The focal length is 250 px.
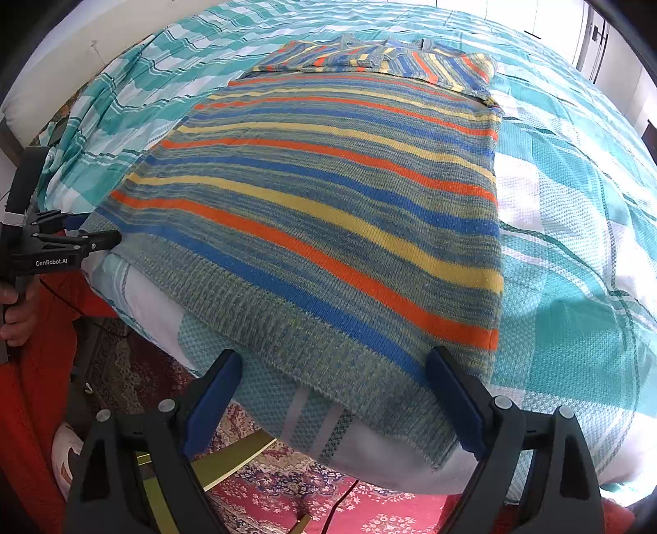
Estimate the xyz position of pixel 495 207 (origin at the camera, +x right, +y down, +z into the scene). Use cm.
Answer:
(9.1, -4.0, 11.5)

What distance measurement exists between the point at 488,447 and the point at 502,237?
10.5 cm

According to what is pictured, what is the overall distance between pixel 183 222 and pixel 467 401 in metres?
0.17

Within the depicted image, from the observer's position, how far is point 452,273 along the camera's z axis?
4.12 inches

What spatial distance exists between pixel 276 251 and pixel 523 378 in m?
0.13

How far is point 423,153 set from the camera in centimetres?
14.2

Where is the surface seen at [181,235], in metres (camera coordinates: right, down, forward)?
(-0.092, -0.027, 0.133)

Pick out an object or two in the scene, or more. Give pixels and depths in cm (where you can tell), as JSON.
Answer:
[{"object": "red patterned rug", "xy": [349, 501]}, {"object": "sweater", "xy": [329, 197], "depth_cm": 13.1}]

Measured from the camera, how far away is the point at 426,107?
0.557 feet

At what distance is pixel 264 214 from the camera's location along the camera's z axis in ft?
0.43

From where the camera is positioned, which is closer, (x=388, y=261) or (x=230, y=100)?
(x=388, y=261)

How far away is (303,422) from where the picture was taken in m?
0.09

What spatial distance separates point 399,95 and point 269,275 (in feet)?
0.67

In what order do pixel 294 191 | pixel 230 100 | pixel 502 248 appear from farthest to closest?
pixel 230 100
pixel 294 191
pixel 502 248

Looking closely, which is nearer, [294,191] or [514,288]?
[514,288]

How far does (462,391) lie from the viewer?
7.1 centimetres

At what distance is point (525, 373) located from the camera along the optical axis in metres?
0.08

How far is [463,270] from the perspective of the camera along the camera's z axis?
0.10 metres
